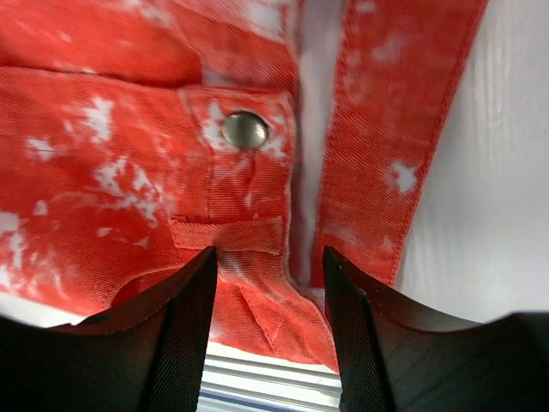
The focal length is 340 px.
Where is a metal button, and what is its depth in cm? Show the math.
Pixel: (244, 130)
Edge pixels: (230, 115), (260, 146)
Apparent span = √((260 - 230)² + (146 - 115)²) = 43 px
Real span ≈ 1.6 cm
Depth = focal length × real span / apparent span = 340 × 1.6 / 43 = 12.7 cm
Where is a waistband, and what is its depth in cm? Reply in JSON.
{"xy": [257, 283], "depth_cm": 14.8}
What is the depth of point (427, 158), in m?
0.122
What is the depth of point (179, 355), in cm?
8.8
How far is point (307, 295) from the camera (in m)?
0.152
